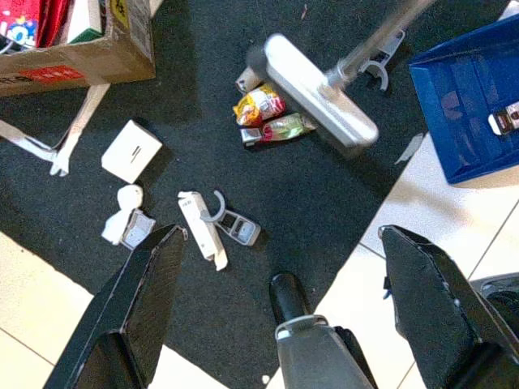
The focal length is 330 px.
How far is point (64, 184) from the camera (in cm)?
69.5
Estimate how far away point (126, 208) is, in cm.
66.4
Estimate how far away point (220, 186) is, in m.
0.675
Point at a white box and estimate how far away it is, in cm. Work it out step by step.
Pixel: (131, 150)
Endpoints: (113, 175), (147, 131)
Apparent span = √((147 - 113)² + (175 - 131)²) = 56 px
Real span ≈ 10.7 cm
Distance = focal length · real span / apparent span = 330 · 10.7 / 56 = 63.1 cm
